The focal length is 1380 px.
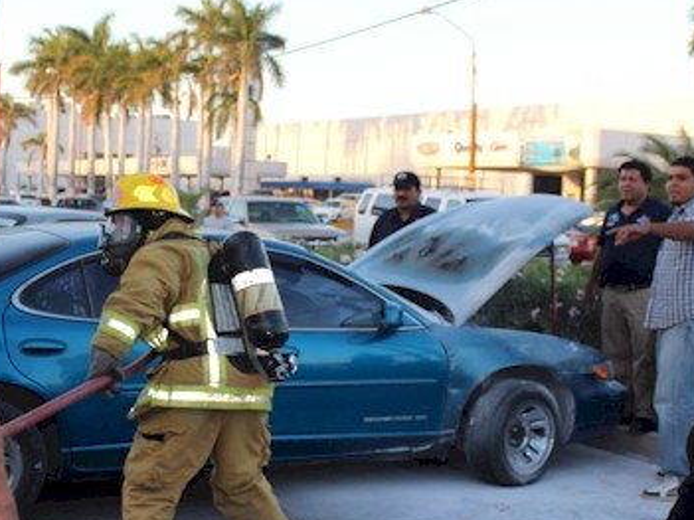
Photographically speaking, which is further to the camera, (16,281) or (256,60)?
(256,60)

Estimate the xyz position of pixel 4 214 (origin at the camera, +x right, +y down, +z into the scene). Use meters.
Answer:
(-3.25, -0.43, 12.97)

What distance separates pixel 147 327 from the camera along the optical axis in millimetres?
4787

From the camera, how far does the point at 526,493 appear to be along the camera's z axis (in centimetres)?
727

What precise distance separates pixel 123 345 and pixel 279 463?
2.32 meters

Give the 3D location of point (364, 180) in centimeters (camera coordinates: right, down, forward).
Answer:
(96, -428, 7461)

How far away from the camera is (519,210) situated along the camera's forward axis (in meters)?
8.51

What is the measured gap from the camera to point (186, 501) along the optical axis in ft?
22.7

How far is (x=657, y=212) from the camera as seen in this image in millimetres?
8149

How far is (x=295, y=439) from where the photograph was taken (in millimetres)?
6730

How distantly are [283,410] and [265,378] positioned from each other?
5.21ft

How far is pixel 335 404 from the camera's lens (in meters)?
6.83

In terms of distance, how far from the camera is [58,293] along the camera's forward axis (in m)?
6.40

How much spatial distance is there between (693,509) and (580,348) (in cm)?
525

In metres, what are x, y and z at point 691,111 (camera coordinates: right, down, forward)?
(13.58, -5.85, 54.82)

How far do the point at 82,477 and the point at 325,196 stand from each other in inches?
2496

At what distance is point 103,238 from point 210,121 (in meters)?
53.9

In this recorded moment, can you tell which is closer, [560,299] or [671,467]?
[671,467]

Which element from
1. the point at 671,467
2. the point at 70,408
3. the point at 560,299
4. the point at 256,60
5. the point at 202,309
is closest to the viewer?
the point at 202,309

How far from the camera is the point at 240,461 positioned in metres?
5.08

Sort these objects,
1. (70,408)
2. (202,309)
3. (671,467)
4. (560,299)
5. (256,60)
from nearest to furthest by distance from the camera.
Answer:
(202,309)
(70,408)
(671,467)
(560,299)
(256,60)

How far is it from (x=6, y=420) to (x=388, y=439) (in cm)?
200

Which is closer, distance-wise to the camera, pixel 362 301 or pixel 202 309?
pixel 202 309
